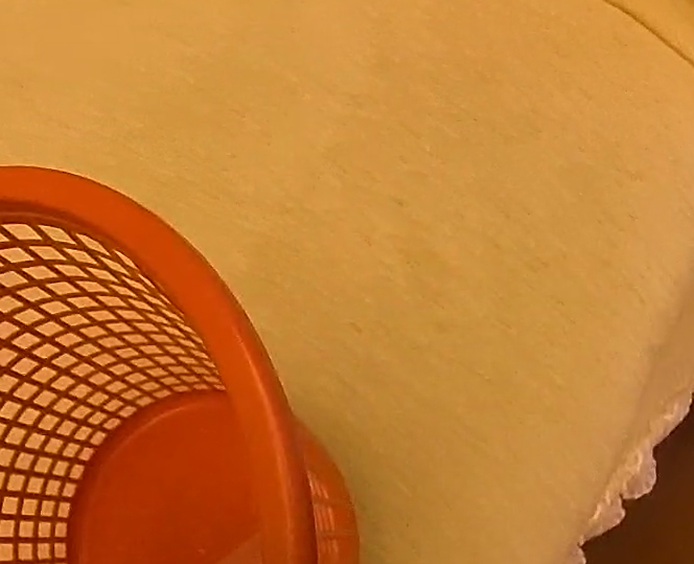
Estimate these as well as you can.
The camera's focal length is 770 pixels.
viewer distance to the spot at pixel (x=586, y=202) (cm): 40.5
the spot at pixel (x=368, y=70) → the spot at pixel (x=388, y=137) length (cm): 5.4
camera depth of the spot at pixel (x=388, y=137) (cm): 43.7
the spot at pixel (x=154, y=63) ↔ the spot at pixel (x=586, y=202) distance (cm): 28.6
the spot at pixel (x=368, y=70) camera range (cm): 46.3
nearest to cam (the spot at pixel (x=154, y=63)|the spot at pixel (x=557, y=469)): spot at pixel (x=557, y=469)
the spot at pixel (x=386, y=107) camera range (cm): 44.8
